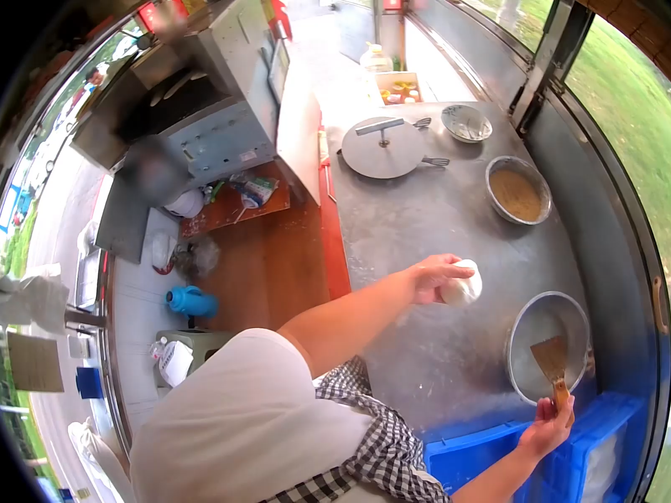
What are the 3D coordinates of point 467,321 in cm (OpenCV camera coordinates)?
(32.2, 17.0, 55.8)

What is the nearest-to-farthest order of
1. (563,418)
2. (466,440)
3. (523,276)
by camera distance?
(563,418) → (466,440) → (523,276)

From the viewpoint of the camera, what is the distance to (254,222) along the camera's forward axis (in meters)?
1.67

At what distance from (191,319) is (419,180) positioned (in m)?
1.64

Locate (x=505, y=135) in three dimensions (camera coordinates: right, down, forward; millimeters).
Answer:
(576, -419, 692)

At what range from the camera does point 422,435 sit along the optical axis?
1.616ft

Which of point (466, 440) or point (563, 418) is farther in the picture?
point (466, 440)

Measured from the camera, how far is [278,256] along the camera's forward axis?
1.57 metres

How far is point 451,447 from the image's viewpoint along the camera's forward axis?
0.42 m

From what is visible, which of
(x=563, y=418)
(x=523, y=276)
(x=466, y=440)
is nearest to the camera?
(x=563, y=418)

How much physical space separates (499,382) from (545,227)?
488 mm

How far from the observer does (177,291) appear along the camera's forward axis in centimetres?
125.8

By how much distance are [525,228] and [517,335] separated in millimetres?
327

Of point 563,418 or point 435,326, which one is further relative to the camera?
point 435,326

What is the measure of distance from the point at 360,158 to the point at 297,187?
0.82 m

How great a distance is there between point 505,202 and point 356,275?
1.589 feet

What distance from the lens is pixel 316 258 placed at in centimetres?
151.8

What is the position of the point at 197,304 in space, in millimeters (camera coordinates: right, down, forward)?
(-856, 307, 1401)

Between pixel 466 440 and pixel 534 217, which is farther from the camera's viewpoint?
pixel 534 217

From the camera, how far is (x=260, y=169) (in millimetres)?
1481

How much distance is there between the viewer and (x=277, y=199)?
4.766 feet

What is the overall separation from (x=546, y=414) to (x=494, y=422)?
8.48 inches

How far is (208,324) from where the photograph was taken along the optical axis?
1581 millimetres
